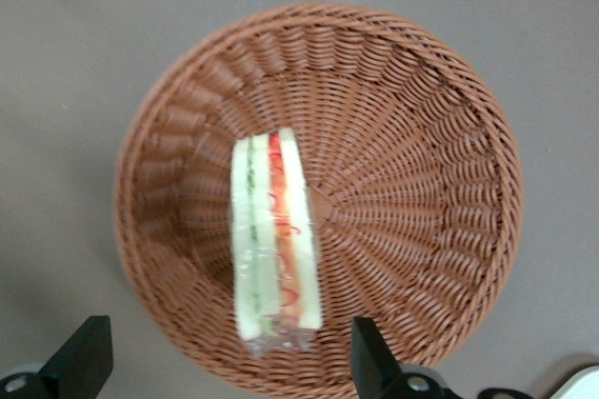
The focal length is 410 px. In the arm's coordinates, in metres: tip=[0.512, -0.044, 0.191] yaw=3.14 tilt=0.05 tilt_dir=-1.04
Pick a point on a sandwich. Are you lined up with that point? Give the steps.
Sandwich: at (276, 241)
Where the gripper would land: (248, 261)
Gap right in the image ≈ 0.018 m
Gap up in the image ≈ 0.011 m
Image right, in the arm's axes = (cos(yaw), sin(yaw)) = (cos(3.14), sin(3.14)) = (-1.000, 0.002)
Image up, in the arm's axes = (-sin(yaw), cos(yaw)) = (-0.002, -1.000)
Move = gap right · image right + gap up · image up = 0.018 · (-1.000, 0.002) + 0.011 · (-0.002, -1.000) = (-0.018, -0.011) m
Goal = tip + move = (0.512, -0.044) + (-0.018, -0.011) = (0.494, -0.055) m
Distance to move = √((-0.018)² + (-0.011)²) = 0.021 m
Lined up (within 0.02 m)? 0.021 ≥ 0.02, so no
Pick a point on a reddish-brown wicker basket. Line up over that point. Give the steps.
Reddish-brown wicker basket: at (421, 146)
Where the gripper would land: (248, 261)
Gap right in the image ≈ 0.134 m
Gap up in the image ≈ 0.067 m
Image right, in the arm's axes = (cos(yaw), sin(yaw)) = (cos(3.14), sin(3.14)) = (-1.000, 0.002)
Image up, in the arm's axes = (-sin(yaw), cos(yaw)) = (-0.002, -1.000)
Move = gap right · image right + gap up · image up = 0.134 · (-1.000, 0.002) + 0.067 · (-0.002, -1.000) = (-0.134, -0.067) m
Goal = tip + move = (0.512, -0.044) + (-0.134, -0.067) = (0.378, -0.111) m
Distance to move = √((-0.134)² + (-0.067)²) = 0.150 m
Already lined up (within 0.02 m)? 0.150 ≥ 0.02, so no
